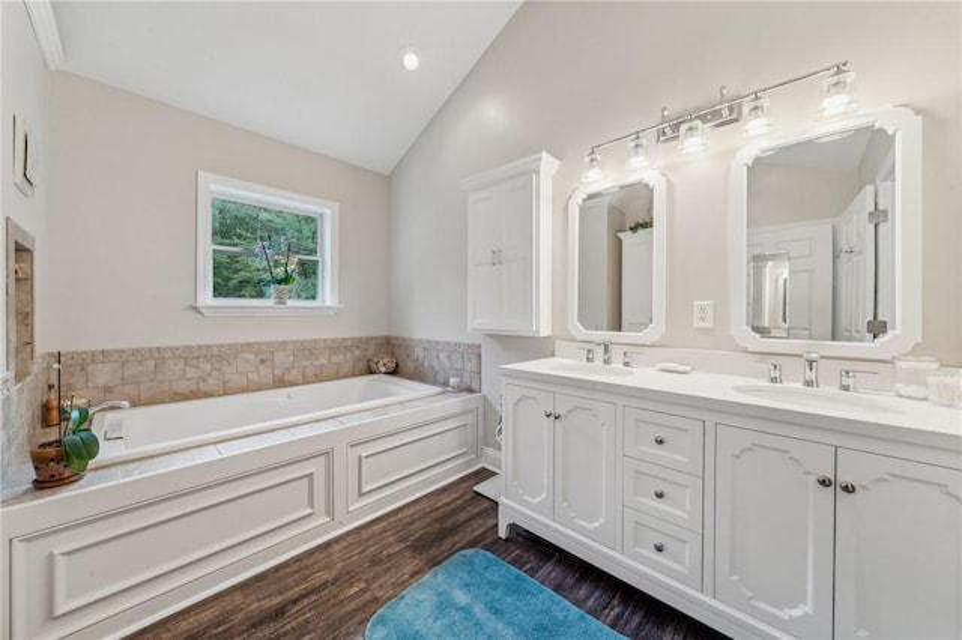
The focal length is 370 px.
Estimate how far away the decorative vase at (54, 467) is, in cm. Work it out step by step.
Endpoints: (33, 470), (84, 470)
Actual span: about 18.4 cm
Span in pixels = 84 - 33 = 51 px
Depth = focal length * actual span / span in pixels = 370 * 18.4 / 51 = 133.5 cm
